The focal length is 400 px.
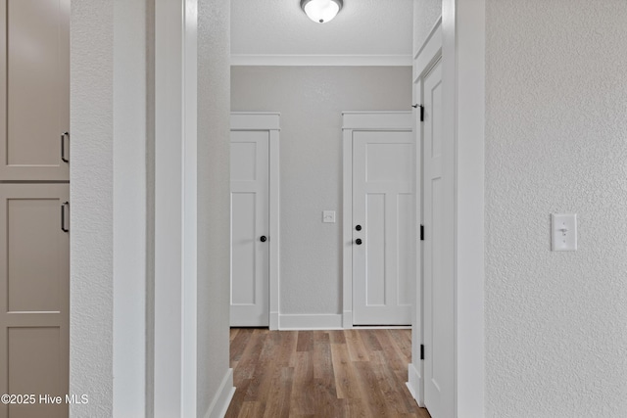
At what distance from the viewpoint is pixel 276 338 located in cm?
352

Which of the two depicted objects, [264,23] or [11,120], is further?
[264,23]

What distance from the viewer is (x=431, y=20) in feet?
6.73

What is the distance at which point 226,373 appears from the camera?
225cm

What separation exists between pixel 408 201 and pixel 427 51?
1.91 metres

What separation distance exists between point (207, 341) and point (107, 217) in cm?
94

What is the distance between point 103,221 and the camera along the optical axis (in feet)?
3.57

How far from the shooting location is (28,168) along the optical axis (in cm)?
131

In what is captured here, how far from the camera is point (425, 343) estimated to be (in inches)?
86.8

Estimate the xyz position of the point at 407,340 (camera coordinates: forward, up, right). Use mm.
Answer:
(3449, -1126, 803)

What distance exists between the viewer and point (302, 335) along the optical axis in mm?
3617

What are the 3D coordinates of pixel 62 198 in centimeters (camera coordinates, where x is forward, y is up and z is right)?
(131, 4, -82)

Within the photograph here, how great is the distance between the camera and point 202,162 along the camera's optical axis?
5.60 ft

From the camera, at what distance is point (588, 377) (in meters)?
1.24

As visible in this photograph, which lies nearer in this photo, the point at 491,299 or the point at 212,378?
the point at 491,299

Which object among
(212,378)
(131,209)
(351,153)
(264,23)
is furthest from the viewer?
(351,153)

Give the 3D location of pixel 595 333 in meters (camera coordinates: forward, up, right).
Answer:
(1.24, -0.38, 0.87)

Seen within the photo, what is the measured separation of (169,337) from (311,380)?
155 cm

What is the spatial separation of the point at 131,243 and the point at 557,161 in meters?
1.31

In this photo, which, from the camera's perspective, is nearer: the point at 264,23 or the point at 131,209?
the point at 131,209

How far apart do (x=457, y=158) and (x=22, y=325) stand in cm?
149

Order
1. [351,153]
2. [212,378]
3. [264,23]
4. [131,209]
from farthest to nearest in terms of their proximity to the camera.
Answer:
1. [351,153]
2. [264,23]
3. [212,378]
4. [131,209]

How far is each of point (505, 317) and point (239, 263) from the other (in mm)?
2890
